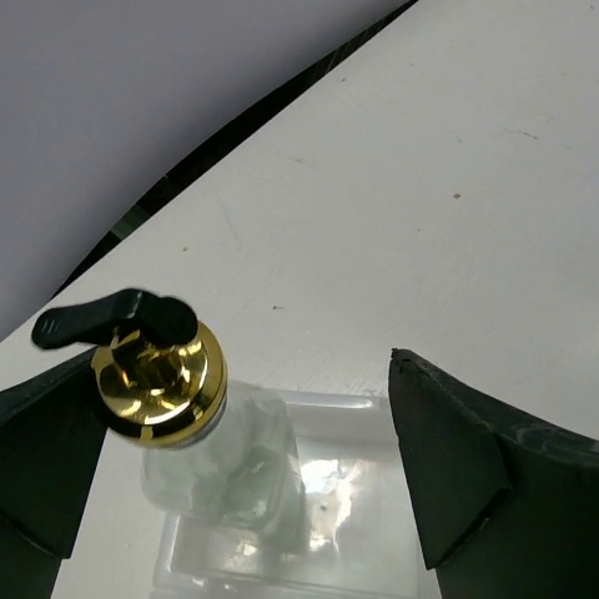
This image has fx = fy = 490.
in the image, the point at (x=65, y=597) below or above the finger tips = Below.
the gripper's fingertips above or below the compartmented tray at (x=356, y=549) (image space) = Above.
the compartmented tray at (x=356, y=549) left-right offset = 6.6 cm right.
